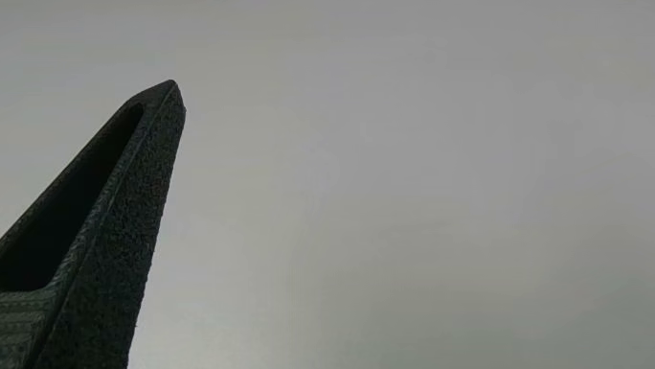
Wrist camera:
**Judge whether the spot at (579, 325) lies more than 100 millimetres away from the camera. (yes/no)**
yes

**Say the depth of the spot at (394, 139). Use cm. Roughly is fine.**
It's 31 centimetres away.

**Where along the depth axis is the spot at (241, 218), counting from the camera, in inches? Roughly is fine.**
The spot at (241, 218) sits about 11 inches away.

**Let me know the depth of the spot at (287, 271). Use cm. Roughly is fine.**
The depth is 26 centimetres.

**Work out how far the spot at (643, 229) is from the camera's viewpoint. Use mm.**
Estimated at 261 millimetres.

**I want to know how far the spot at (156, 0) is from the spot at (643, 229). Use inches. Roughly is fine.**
Approximately 13 inches.

